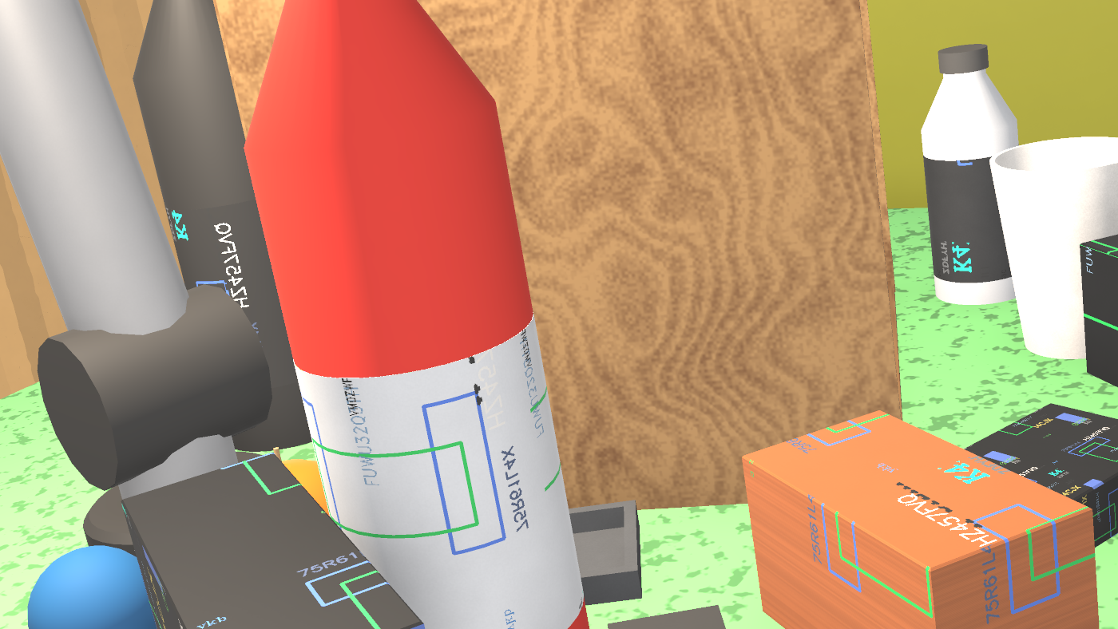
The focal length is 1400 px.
- From where this photo was taken, how far away is the cup near (1055, 231), in centimetres?
- 76.2 centimeters from the camera.
- Does the surface at (263, 444) fall at a range of less than 41 centimeters from the camera? Answer yes or no.
- no
- Estimate depth: the bottle near (966, 179). I need it in centimetres.
- Maybe 87.9 centimeters.
- What's nearer the camera in this picture, the box near (913, 536) or the surface at (56, 19)?
- The box near (913, 536) is closest.
- what is distance of the surface at (132, 133) to the camera
I need it in centimetres.
- About 321.3 centimeters.
- From this vantage point, how far off is the surface at (414, 488), in centimetres?
- Close to 47.8 centimeters.
